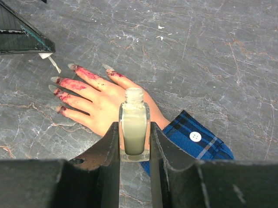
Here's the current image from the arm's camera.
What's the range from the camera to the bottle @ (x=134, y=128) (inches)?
Approximately 4.9 in
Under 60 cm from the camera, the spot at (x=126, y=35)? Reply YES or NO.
YES
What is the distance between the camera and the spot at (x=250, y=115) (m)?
Approximately 0.268 m
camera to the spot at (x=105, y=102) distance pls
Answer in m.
Approximately 0.233 m
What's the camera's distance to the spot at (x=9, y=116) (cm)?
Approximately 26.3 cm
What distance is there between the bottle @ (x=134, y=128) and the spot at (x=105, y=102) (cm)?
Approximately 11.7 cm
